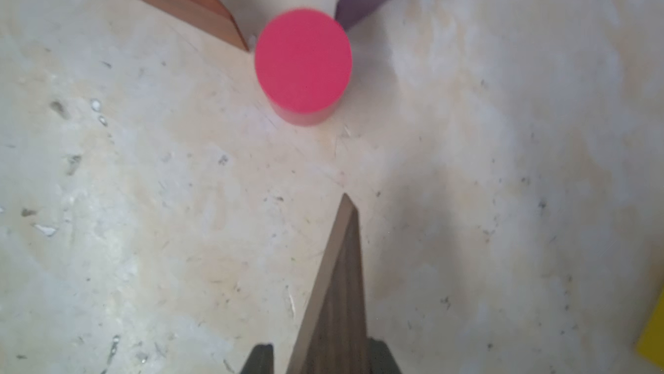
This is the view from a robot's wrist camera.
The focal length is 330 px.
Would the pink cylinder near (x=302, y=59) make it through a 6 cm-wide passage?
yes

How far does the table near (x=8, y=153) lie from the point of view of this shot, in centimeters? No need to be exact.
~13 cm

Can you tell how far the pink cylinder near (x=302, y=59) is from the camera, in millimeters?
~105 mm

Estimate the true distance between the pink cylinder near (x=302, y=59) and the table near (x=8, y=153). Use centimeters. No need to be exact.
~12 cm

